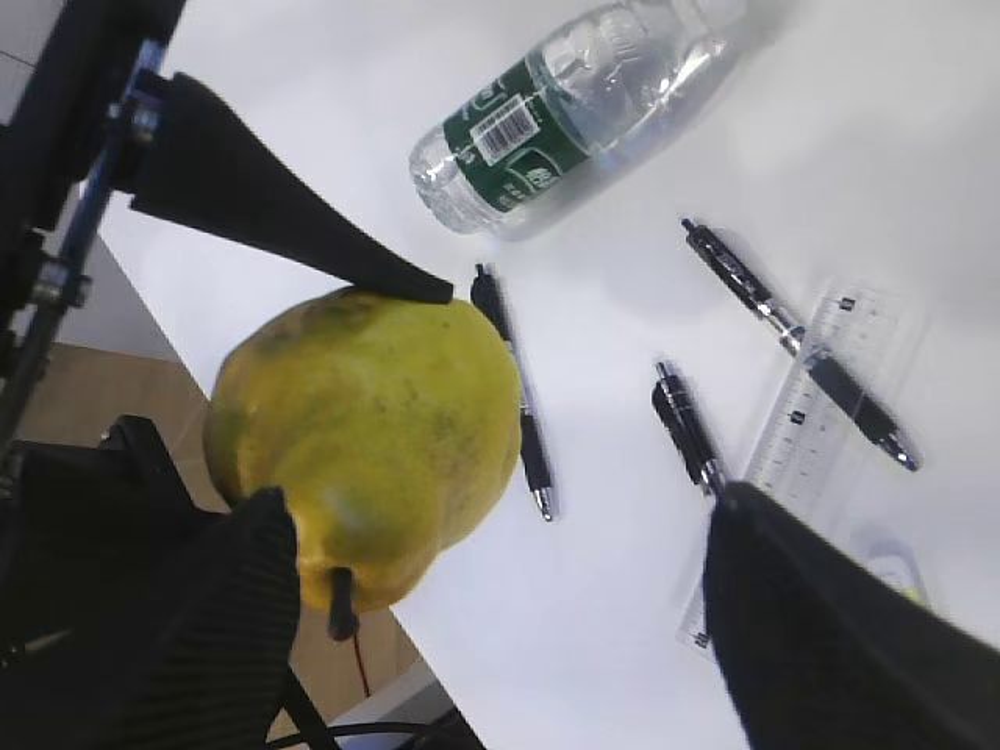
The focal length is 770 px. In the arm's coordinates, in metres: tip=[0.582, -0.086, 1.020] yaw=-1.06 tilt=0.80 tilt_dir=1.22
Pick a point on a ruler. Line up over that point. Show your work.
Ruler: at (855, 321)
Going straight down, the gripper lands at: (807, 475)
Gap right in the image ≈ 0.023 m
Gap up in the image ≈ 0.063 m
Image right, in the arm's axes = (cos(yaw), sin(yaw)) = (cos(-1.06), sin(-1.06)) = (0.489, -0.872)
Image up, in the arm's axes = (-sin(yaw), cos(yaw)) = (0.872, 0.489)
Move = gap right * image right + gap up * image up = 0.023 * (0.489, -0.872) + 0.063 * (0.872, 0.489) = (0.066, 0.011) m
Target = tip + move = (0.582, -0.086) + (0.066, 0.011) = (0.648, -0.075) m
Length of the move = sqrt(0.066^2 + 0.011^2) = 0.067 m
Lined up already (within 0.02 m)? 0.067 >= 0.02, so no
